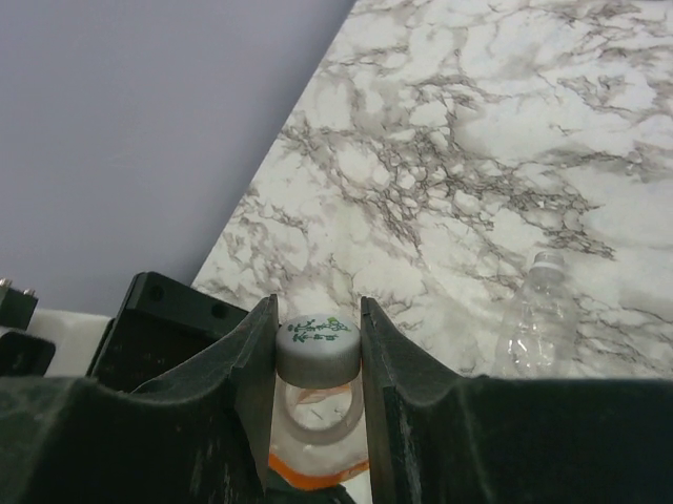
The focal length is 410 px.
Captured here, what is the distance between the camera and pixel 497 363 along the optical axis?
0.428 metres

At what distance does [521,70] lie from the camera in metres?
0.501

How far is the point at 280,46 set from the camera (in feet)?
2.325

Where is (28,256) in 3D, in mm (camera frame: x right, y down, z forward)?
(-453, 3, 594)

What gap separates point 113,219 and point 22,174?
13.4 centimetres

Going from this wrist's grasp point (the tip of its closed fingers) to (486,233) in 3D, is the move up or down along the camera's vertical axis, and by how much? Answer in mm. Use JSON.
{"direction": "up", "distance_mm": 44}

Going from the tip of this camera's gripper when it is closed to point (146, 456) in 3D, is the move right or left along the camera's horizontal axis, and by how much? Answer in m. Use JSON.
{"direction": "left", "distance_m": 0.017}

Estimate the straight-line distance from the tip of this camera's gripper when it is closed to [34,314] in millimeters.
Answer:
146

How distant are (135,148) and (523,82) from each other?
0.553 meters

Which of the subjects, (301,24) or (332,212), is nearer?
(332,212)

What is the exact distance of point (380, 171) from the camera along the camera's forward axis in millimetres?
584

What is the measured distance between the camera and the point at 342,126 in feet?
2.131

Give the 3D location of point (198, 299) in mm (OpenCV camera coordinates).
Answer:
(-73, 23, 213)

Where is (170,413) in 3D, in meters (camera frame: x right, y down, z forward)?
(-0.020, 0.018, 0.047)

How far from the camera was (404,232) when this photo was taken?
535mm

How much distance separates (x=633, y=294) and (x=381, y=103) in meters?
0.414

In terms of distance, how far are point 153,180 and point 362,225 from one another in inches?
13.97

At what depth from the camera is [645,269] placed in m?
0.377

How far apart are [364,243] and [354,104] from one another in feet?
0.771

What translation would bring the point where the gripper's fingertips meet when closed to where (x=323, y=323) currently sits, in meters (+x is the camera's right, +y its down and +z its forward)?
(0.000, 0.004, -0.011)

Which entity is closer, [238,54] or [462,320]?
[462,320]

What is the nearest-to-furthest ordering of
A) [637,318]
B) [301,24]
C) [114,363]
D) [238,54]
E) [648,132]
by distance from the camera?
[114,363]
[637,318]
[648,132]
[238,54]
[301,24]

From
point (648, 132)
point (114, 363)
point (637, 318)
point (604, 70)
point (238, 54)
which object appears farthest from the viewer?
point (238, 54)

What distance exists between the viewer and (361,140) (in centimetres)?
62.0

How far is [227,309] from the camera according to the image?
0.216 m

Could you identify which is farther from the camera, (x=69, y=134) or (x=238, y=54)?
(x=238, y=54)

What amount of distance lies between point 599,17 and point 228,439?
58.8 centimetres
